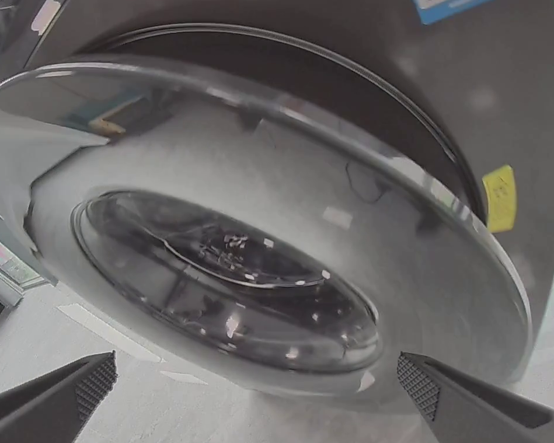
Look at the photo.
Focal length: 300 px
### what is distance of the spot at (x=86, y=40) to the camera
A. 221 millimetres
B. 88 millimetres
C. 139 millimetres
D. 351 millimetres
C.

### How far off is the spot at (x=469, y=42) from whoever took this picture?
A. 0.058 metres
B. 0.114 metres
B.

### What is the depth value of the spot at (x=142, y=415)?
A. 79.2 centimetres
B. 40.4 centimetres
A.

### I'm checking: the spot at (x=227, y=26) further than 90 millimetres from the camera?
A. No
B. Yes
B.

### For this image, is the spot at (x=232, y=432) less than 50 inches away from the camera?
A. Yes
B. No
A.

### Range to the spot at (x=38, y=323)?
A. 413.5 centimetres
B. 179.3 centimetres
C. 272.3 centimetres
B.

